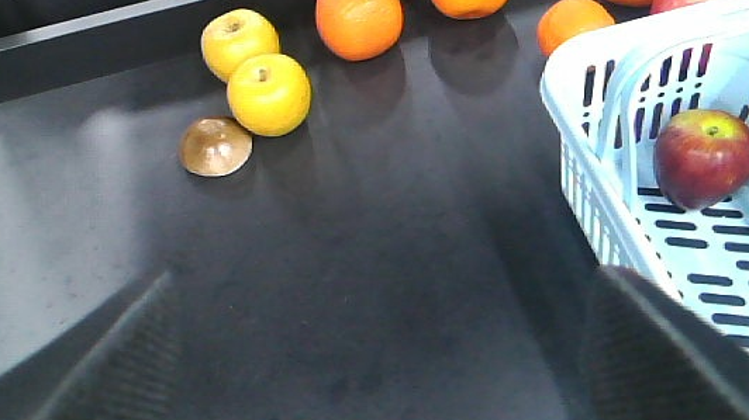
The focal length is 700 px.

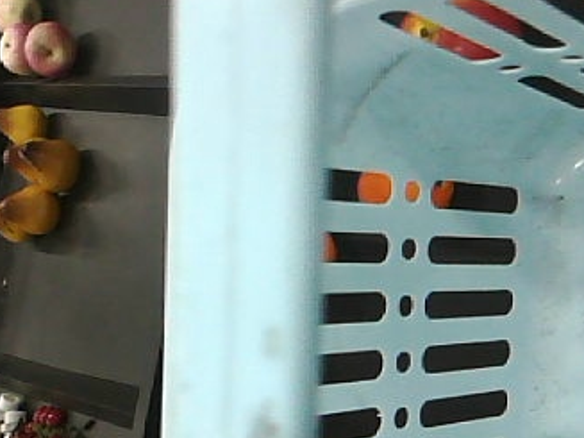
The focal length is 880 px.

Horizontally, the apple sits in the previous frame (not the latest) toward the right.
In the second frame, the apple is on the left.
